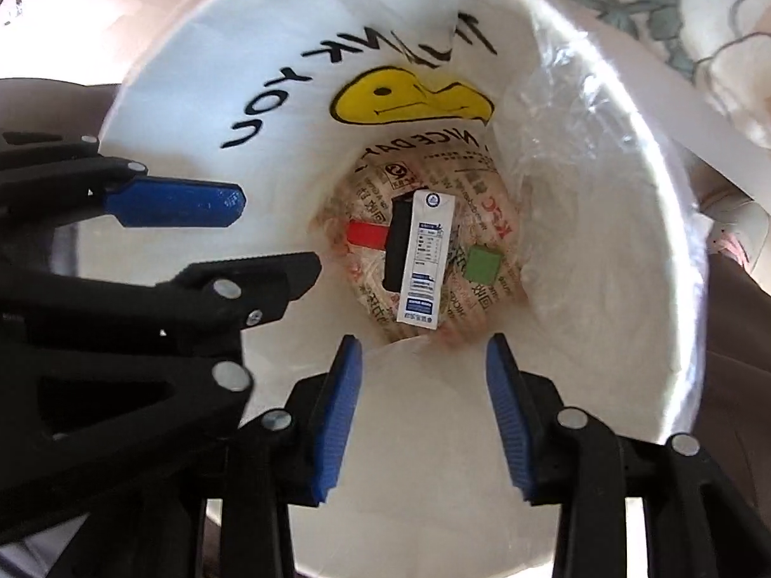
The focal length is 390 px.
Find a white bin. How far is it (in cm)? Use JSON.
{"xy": [611, 104], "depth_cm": 8.2}
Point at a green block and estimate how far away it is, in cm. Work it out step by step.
Position in the image: (484, 266)
Edge pixels: (477, 284), (487, 247)
Apparent size = √((487 − 477)² + (284 − 247)²) = 38 px
Real size ≈ 3.5 cm
Depth = focal length × real size / apparent size = 390 × 3.5 / 38 = 35.9 cm
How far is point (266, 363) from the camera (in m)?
0.235
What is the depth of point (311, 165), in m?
0.295
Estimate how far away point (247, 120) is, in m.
0.195
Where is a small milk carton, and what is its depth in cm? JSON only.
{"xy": [424, 259], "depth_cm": 34.2}
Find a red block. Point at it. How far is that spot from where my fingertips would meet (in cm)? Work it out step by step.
Where the fingertips would meet: at (425, 360), depth ≈ 12.9 cm
Red block: at (367, 232), depth ≈ 38.6 cm
Forward = object depth − fingertip depth = 38.6 − 12.9 = 25.7 cm
Right of the fingertips ≈ -5.6 cm
Down from the fingertips ≈ -5.7 cm
Distance = √(forward² + right² + down²) = √(25.7² + (-5.6)² + (-5.7)²) = 26.9 cm
